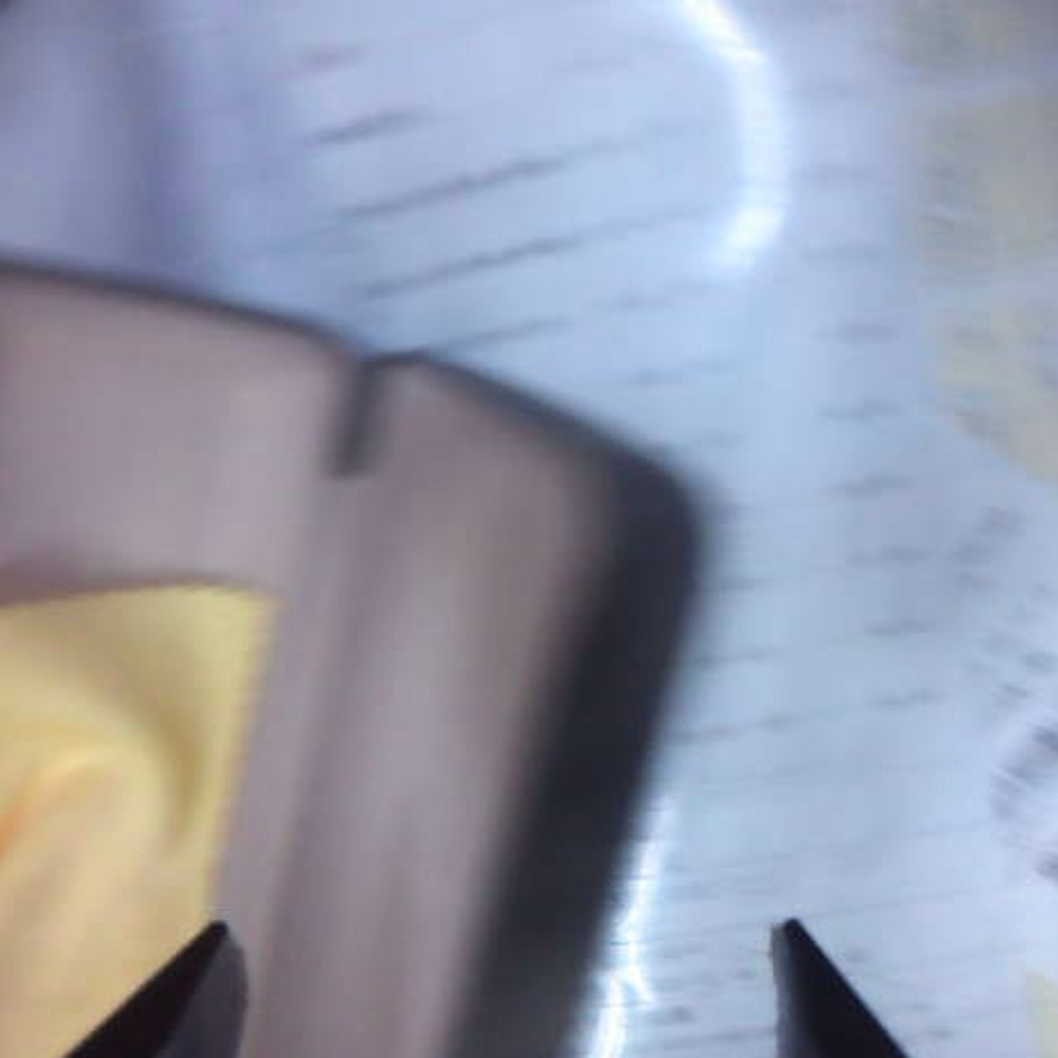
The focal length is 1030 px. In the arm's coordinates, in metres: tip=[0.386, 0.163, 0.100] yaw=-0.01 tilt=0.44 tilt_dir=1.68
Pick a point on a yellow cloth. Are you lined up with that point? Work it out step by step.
Yellow cloth: pixel (53, 796)
Where the gripper would land: (572, 743)
Error right in the picture ≈ -0.079 m
Error up in the picture ≈ -0.011 m
Picture right, in the arm's axes = (cos(yaw), sin(yaw)) = (cos(-0.01), sin(-0.01)) = (1.000, -0.010)
Picture up, in the arm's axes = (-sin(yaw), cos(yaw)) = (0.010, 1.000)
Move = error right × picture right + error up × picture up = -0.079 × (1.000, -0.010) + (-0.011) × (0.010, 1.000) = (-0.079, -0.010) m
Goal = tip + move = (0.386, 0.163) + (-0.079, -0.010) = (0.307, 0.153) m
Distance to move = √((-0.079)² + (-0.010)²) = 0.080 m
Lined up (within 0.02 m)? 0.080 ≥ 0.02, so no
